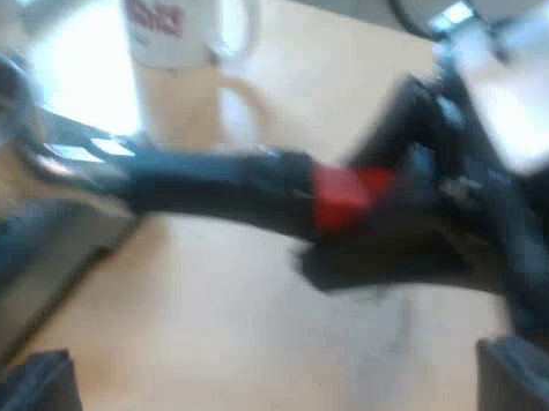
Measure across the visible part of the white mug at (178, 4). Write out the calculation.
Physical size ≈ 10.7 cm
Edge pixels: (124, 4), (258, 4)
Size in pixels = 258 - 124 = 134 px
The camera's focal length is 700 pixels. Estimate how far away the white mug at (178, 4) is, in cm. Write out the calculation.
Depth = focal length * physical size / size in pixels = 700 * 10.7 / 134 = 55.9 cm
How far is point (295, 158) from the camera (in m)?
0.26
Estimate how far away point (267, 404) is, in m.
0.38
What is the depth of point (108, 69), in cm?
58.5
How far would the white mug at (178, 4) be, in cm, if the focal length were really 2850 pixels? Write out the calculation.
Depth = focal length * physical size / size in pixels = 2850 * 10.7 / 134 = 227.6 cm
